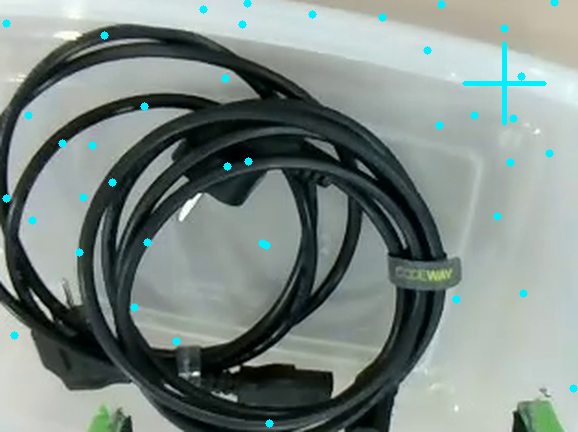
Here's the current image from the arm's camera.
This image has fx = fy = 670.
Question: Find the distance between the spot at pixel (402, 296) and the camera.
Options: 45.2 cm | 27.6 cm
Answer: 27.6 cm

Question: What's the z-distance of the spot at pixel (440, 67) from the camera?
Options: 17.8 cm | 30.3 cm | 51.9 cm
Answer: 17.8 cm

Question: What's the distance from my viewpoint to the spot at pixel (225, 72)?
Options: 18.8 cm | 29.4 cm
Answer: 29.4 cm

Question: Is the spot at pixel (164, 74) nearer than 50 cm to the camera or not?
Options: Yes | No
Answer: Yes

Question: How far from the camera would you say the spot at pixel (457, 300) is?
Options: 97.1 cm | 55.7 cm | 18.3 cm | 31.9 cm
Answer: 31.9 cm

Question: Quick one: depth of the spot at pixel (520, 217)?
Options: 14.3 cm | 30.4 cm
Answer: 30.4 cm

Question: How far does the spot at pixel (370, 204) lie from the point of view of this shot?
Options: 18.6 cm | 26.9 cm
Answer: 26.9 cm

